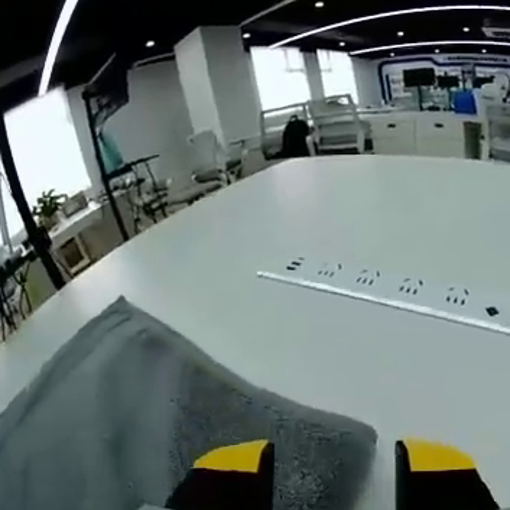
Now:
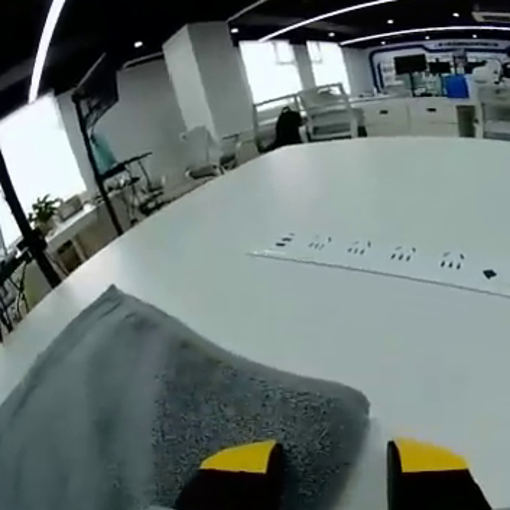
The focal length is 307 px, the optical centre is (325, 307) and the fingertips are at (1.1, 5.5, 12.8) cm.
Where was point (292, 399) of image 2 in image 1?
[306, 430]
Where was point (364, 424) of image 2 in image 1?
[372, 454]
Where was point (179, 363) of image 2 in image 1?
[193, 388]
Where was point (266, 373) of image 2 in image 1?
[280, 403]
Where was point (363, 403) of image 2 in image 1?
[372, 436]
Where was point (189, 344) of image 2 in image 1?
[204, 370]
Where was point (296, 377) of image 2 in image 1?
[309, 409]
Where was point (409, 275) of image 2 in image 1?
[415, 308]
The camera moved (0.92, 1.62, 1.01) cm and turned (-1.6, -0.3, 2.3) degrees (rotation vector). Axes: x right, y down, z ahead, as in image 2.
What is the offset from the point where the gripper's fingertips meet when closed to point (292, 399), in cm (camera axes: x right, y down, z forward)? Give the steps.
In image 1: (306, 430)
Lens distortion: too large to triangulate
Estimated depth ~ 14.4 cm
Right of the camera ~ -1.6 cm
Down from the camera ~ 4.5 cm
Offset = (right, down, depth) - fingertips = (-1.6, 4.5, 14.4) - (1.1, 5.5, 12.8) = (-2.7, -1.0, 1.6) cm
If I closed now, would that point be between the fingertips? no
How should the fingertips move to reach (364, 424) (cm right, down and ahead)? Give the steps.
In image 1: (372, 454)
Lens distortion: too large to triangulate
Estimated depth ~ 13.6 cm
Right of the camera ~ 1.8 cm
Down from the camera ~ 5.5 cm
Offset = (right, down, depth) - fingertips = (1.8, 5.5, 13.6) - (1.1, 5.5, 12.8) = (0.7, 0.0, 0.8) cm
If I closed now, would that point be between the fingertips? maybe
